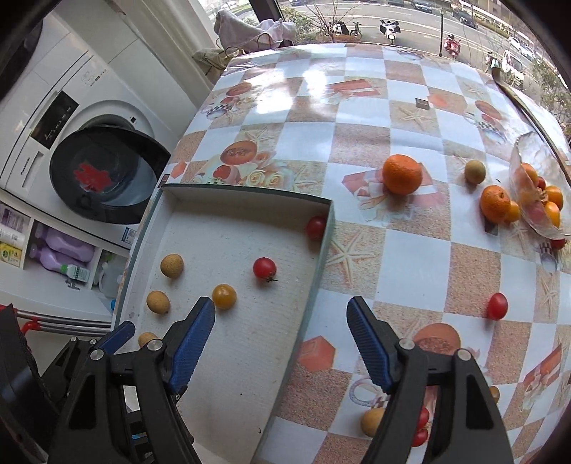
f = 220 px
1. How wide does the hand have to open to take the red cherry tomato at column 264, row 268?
2.0 cm.
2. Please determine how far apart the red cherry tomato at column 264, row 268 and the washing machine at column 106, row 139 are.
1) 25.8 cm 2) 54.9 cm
2
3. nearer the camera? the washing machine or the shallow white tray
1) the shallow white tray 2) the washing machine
1
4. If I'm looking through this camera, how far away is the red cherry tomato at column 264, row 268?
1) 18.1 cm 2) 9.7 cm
1
